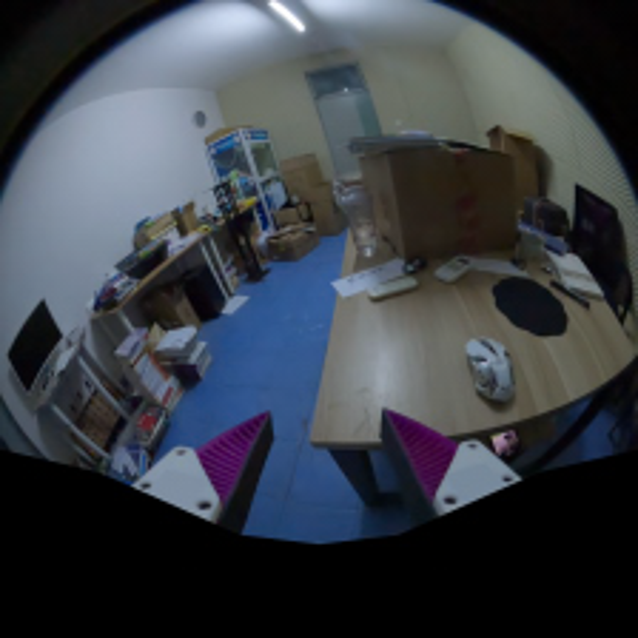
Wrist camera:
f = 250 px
What's the range from the camera to the wooden desk at (x=400, y=357)?
403 mm.
Depth estimate for the door at (x=340, y=121), please.
2805 mm.
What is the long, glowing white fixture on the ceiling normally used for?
Lighting the room
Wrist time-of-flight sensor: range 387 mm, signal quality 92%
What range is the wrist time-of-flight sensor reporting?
387 mm
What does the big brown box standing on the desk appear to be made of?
Cardboard
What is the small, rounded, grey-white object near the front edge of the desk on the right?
A computer mouse
How much extra depth does point (x=411, y=243) have over the grey-white mouse at (x=491, y=368)?
331 mm.
I need to know: is point (x=394, y=123) over 6000 mm from the camera? (yes/no)
No.
